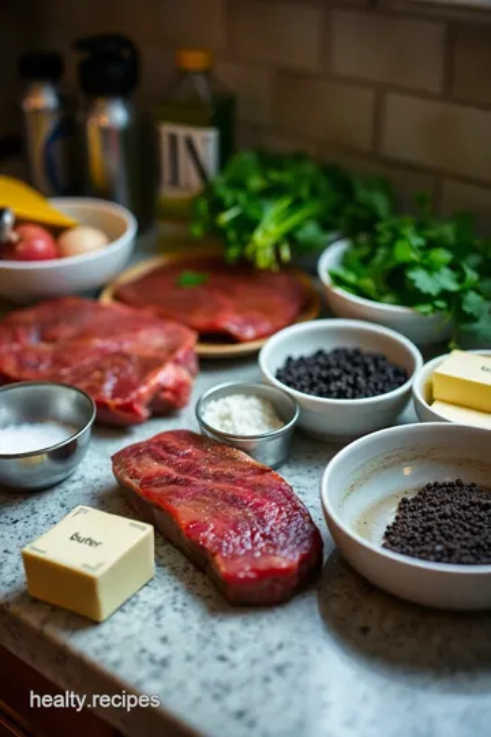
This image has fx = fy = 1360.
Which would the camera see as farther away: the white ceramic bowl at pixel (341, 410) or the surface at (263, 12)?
The surface at (263, 12).

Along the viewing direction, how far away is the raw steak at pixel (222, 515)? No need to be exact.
0.99m.

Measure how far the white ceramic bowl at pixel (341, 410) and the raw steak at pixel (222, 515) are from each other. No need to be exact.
0.15m.

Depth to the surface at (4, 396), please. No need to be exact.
1.09m.

